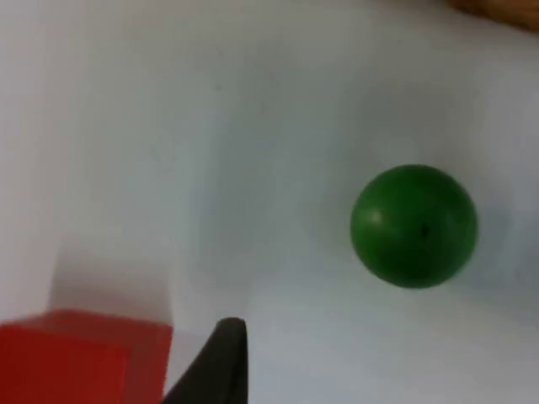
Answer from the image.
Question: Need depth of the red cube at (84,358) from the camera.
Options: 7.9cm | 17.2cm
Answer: 17.2cm

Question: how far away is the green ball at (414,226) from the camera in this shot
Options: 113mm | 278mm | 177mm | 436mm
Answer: 177mm

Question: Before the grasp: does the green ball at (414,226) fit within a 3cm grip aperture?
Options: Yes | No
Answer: No

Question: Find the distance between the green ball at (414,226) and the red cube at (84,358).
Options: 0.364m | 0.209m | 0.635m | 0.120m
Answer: 0.120m

